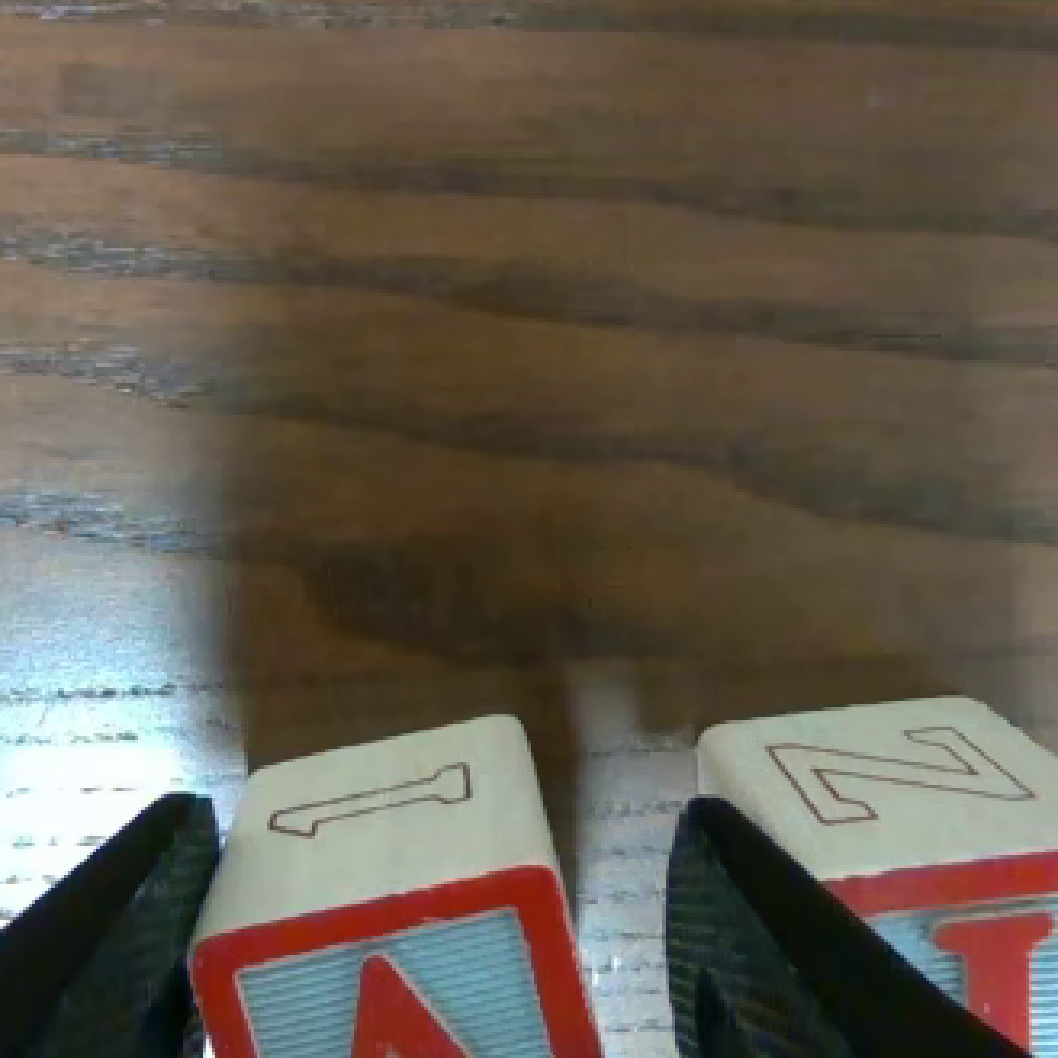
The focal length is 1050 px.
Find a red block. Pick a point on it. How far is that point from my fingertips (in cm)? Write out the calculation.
Where the fingertips would meet: pixel (425, 851), depth: about 9.5 cm
Red block: pixel (377, 811), depth: about 9.2 cm
Forward = object depth - fingertip depth = 9.2 - 9.5 = -0.3 cm
Right of the fingertips: about -0.4 cm
Down from the fingertips: about -0.5 cm
Straight-line distance = sqrt(forward^2 + right^2 + down^2) = sqrt((-0.3)^2 + (-0.4)^2 + (-0.5)^2) = 0.7 cm
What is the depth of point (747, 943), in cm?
7.3
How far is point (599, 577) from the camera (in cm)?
10.6
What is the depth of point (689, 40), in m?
0.10
